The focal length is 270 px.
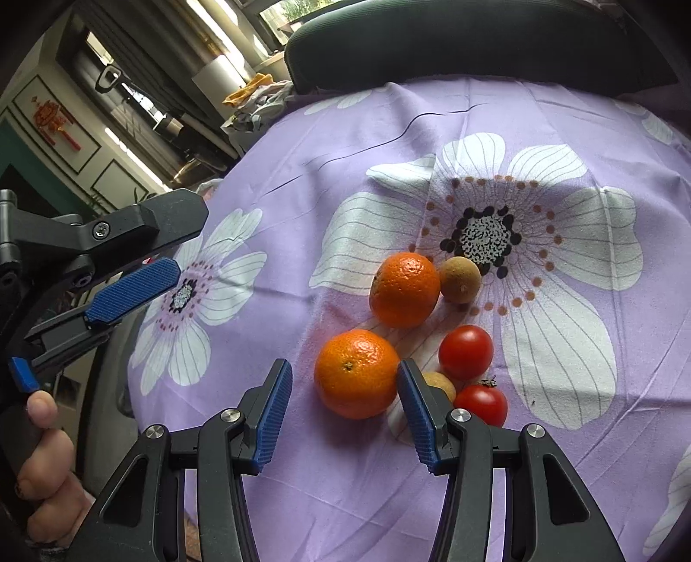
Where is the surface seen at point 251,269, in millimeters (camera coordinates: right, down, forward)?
(-89, -26, 243)

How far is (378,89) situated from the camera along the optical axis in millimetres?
366

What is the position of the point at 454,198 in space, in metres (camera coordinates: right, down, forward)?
(0.074, -0.067, 0.161)

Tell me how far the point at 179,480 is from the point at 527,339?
0.557 feet

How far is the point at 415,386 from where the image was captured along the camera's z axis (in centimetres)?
9.4

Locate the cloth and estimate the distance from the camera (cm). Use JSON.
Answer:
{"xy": [302, 164], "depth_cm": 30.5}

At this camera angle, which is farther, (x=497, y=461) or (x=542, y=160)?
(x=542, y=160)

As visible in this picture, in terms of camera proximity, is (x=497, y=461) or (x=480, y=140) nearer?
(x=497, y=461)

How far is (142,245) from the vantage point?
62 millimetres

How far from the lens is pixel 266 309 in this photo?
0.206m

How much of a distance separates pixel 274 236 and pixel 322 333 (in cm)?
14.3

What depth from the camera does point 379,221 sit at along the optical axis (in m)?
0.184

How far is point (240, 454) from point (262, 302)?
0.516 ft

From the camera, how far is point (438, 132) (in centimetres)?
20.0

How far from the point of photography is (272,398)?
3.60 inches

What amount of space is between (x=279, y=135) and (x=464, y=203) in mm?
378

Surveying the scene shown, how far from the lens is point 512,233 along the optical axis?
14.1 cm

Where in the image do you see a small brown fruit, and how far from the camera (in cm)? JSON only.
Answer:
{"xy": [460, 279], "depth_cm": 13.6}

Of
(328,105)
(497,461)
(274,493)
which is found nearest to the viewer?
(497,461)
